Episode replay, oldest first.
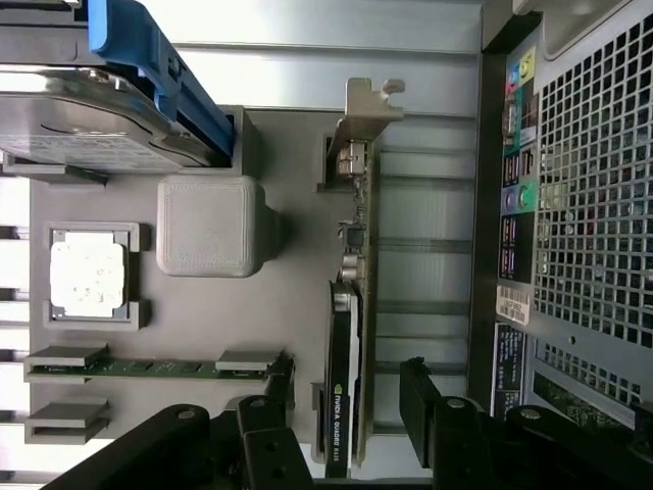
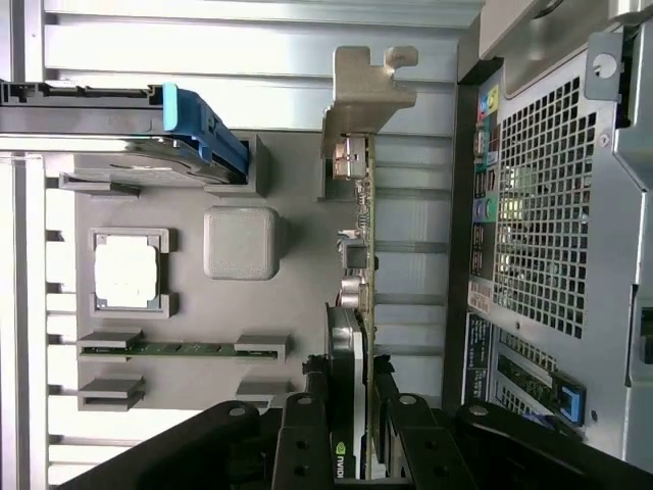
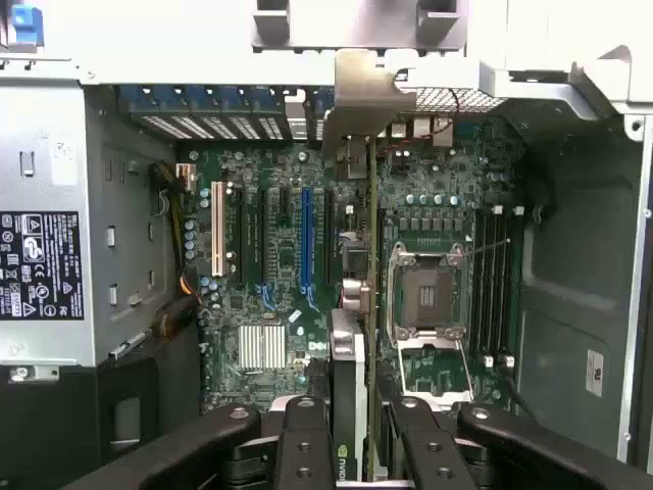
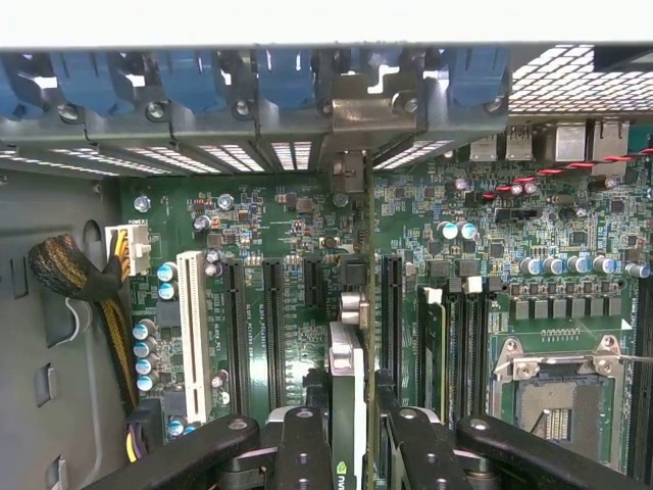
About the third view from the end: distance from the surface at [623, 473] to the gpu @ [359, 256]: 9.6 cm
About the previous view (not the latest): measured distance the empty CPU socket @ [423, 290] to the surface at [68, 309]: 29.0 cm
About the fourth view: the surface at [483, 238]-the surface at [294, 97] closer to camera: the surface at [294, 97]
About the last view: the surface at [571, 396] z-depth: 22.4 cm
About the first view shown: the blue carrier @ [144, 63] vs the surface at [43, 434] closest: the blue carrier @ [144, 63]
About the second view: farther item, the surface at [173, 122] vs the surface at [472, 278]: the surface at [472, 278]
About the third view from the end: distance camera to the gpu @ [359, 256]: 15.2 cm
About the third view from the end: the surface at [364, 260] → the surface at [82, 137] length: 11.3 cm
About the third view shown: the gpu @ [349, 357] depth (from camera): 13.2 cm
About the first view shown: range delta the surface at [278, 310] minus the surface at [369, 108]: 12.6 cm
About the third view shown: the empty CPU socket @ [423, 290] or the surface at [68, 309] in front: the surface at [68, 309]
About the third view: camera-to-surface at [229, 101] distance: 26.0 cm
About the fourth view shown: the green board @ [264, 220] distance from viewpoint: 20.9 cm
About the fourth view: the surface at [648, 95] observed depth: 14.5 cm
